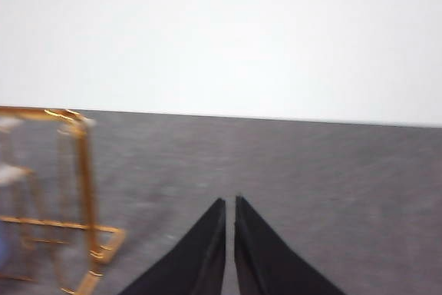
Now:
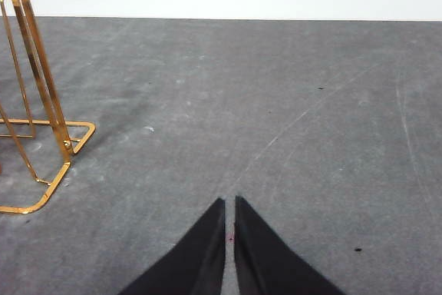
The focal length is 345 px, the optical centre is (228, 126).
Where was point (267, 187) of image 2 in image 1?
out of view
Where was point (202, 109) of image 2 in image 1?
hidden
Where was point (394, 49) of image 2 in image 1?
[404, 158]
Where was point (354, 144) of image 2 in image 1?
[363, 266]
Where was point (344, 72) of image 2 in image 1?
[356, 182]
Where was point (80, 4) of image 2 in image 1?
[118, 101]
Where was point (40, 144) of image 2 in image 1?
[72, 251]
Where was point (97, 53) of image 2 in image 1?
[130, 151]
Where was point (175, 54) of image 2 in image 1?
[199, 155]
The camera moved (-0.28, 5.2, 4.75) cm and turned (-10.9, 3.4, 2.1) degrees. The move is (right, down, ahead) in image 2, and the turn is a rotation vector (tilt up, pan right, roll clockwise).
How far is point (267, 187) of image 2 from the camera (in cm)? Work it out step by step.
In image 1: out of view, so can't triangulate
Depth ≈ 29.6 cm
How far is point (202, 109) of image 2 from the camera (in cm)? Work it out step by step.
In image 1: hidden, so can't triangulate
Depth ≈ 40.5 cm
